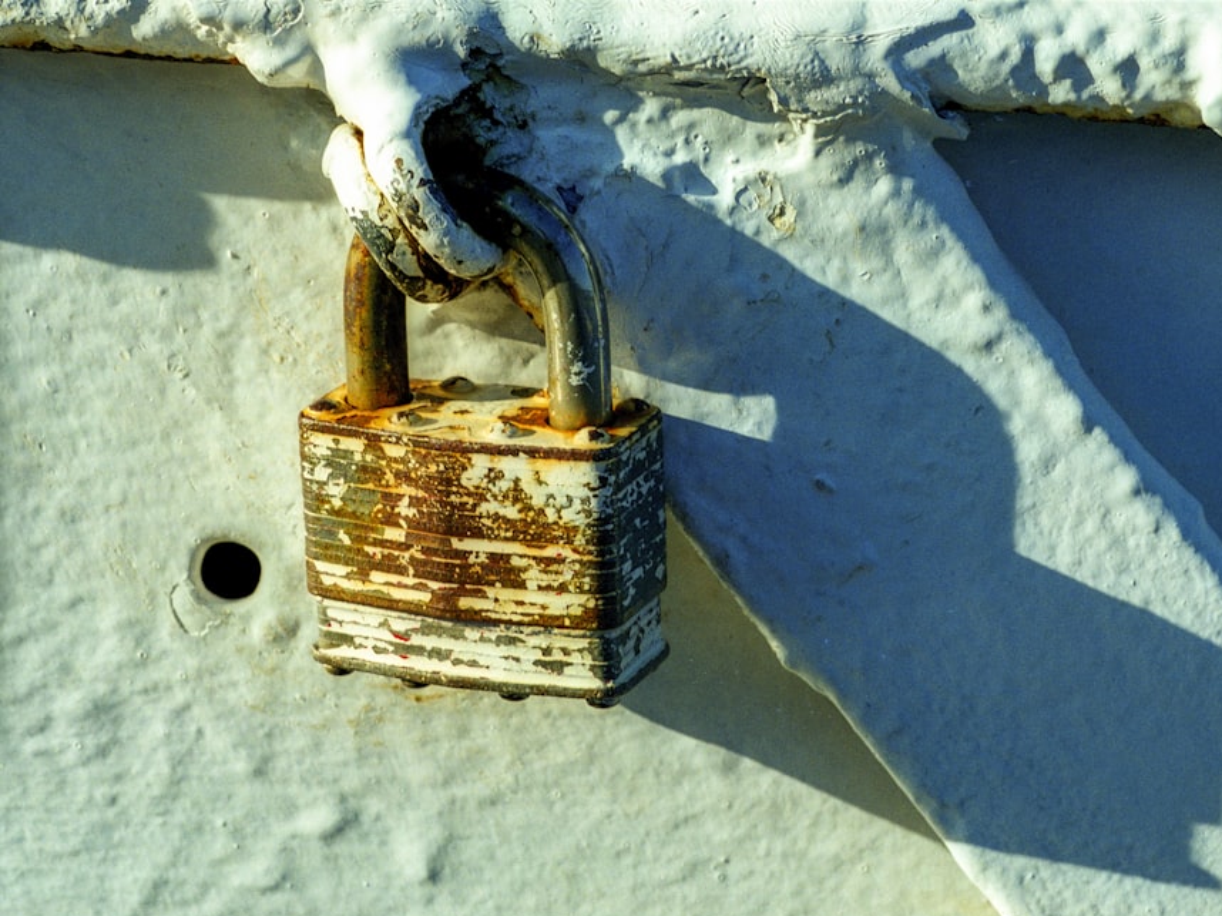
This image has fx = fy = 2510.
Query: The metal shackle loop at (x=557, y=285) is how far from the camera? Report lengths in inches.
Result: 12.5 in
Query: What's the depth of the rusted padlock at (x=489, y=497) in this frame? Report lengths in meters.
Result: 0.318 m
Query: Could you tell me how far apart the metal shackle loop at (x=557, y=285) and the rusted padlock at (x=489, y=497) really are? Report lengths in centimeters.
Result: 2.8 cm
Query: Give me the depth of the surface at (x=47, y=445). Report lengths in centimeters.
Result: 36.3 cm
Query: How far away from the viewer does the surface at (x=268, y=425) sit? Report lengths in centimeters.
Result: 35.9 cm
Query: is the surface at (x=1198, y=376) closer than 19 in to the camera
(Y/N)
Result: Y
